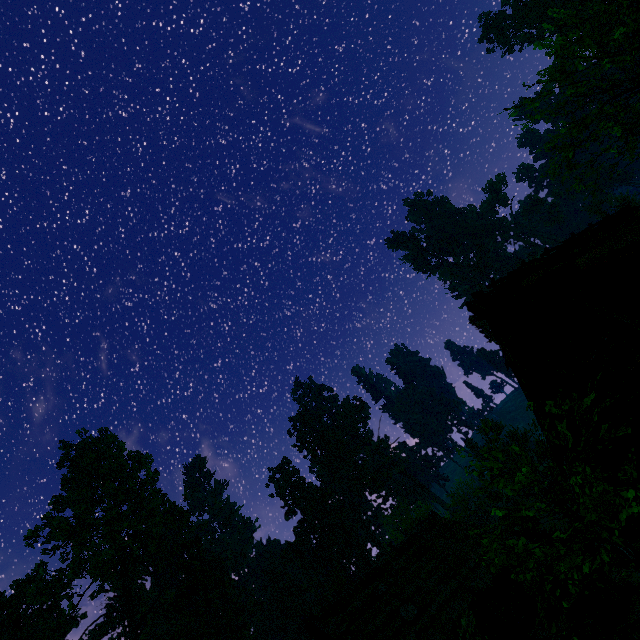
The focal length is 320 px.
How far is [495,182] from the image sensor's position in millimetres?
75062

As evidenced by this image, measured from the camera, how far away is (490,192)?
7675 cm

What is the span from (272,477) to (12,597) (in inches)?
1507

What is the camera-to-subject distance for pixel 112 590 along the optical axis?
5469 centimetres

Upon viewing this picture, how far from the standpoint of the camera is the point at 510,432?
140 ft

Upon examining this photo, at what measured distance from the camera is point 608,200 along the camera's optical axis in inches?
2199

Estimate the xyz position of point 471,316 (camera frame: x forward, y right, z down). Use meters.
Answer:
(50.81, 24.06, -0.56)

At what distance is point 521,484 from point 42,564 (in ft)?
209

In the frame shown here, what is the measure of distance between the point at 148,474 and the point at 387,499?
48.5 m

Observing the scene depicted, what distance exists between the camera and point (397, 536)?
192 ft

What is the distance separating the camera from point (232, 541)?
7556 cm

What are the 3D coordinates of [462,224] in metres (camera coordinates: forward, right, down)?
(78.56, 34.98, -23.45)

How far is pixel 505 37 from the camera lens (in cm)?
6406

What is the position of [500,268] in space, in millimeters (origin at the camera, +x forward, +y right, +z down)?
(75375, 42516, -12131)

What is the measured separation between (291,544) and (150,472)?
84.6 ft

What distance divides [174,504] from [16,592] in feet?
70.0

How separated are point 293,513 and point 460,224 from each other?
7434 centimetres

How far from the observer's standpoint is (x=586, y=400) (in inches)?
282
